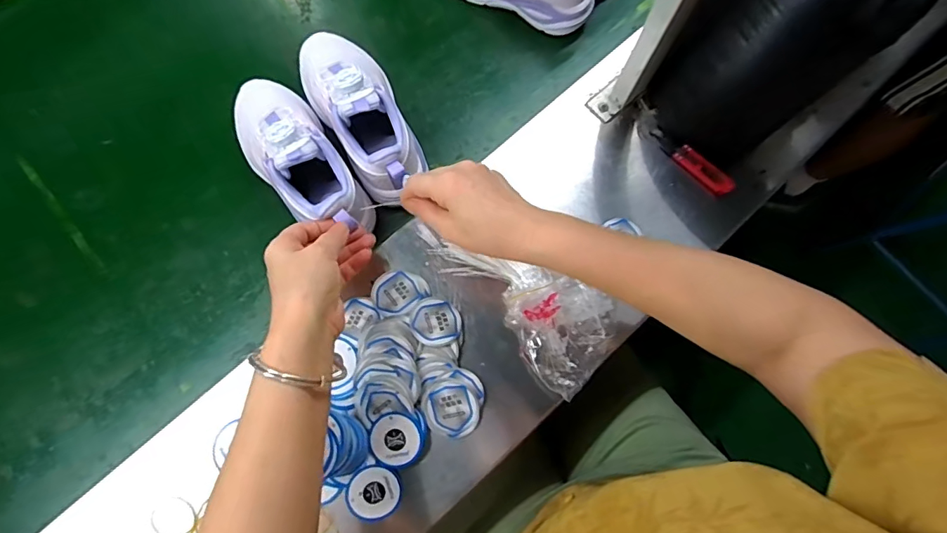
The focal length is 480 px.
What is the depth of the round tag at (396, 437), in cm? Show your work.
Edge pixels: (396, 413), (396, 468)
Physical span ~ 5.1 cm
Apparent span = 468 - 413 = 55 px
Depth = focal length * physical span / apparent span = 480 * 5.1 / 55 = 44.5 cm
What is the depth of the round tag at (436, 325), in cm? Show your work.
Edge pixels: (409, 322), (462, 322)
Physical span ~ 5.1 cm
Apparent span = 462 - 409 = 53 px
Depth = focal length * physical span / apparent span = 480 * 5.1 / 53 = 46.2 cm
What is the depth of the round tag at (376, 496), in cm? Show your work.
Edge pixels: (373, 464), (373, 522)
Physical span ~ 5.2 cm
Apparent span = 522 - 464 = 58 px
Depth = focal length * physical span / apparent span = 480 * 5.2 / 58 = 43.0 cm
